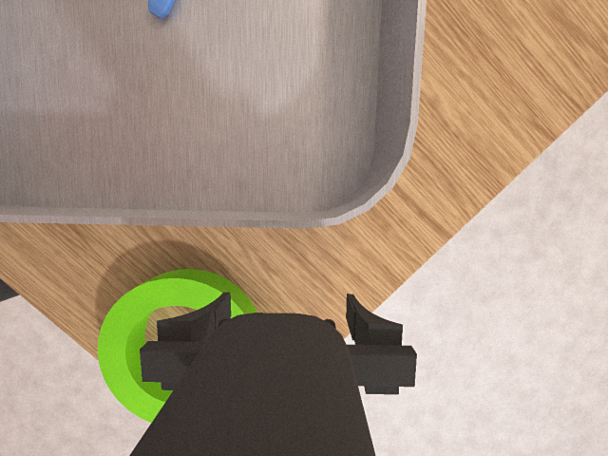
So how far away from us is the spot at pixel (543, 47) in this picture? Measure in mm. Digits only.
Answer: 192
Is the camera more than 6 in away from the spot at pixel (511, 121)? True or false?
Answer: True
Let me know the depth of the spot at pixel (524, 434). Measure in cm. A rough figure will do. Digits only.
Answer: 111
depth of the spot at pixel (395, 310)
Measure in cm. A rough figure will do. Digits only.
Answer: 105
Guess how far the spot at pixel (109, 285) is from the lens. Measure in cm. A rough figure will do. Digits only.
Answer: 21
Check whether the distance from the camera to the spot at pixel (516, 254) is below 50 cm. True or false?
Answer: False
